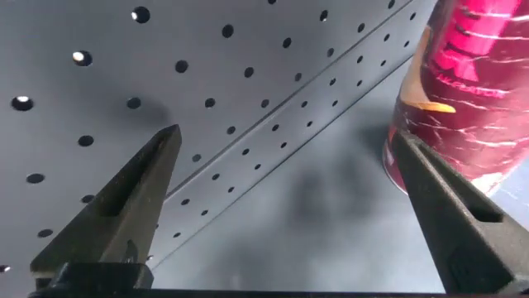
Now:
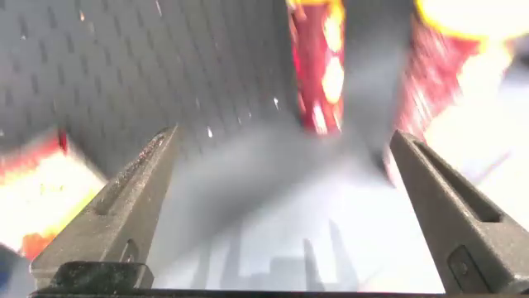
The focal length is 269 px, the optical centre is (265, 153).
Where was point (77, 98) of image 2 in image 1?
out of view
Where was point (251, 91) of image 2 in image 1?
[283, 99]
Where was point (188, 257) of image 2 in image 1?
out of view
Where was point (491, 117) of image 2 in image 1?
out of view
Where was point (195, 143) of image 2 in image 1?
[168, 240]
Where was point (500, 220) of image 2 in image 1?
on the gripper
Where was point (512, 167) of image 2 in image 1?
out of view
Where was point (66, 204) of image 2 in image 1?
out of view
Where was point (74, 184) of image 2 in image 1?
out of view
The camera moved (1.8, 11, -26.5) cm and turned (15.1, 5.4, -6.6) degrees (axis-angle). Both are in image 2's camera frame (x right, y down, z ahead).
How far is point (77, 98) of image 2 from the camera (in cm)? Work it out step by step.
In image 1: out of view, so can't triangulate
Depth ≈ 30.0 cm
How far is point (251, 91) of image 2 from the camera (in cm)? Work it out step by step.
In image 1: (283, 99)
Lens distortion: small
Without the rotation = (283, 99) rotated by (-15.1, -5.4, 6.6) degrees = (259, 171)
Disparity in y = 171 - 91 = 80 px
Pixels from centre = 171 - 153 = 18 px
Depth = (focal length · move down - pixels from centre · move ahead) / disparity = (269 · 11 - 18 · (-26.5)) / 80 = (2959 - (-477)) / 80 = 3436 / 80 = 43.0 cm
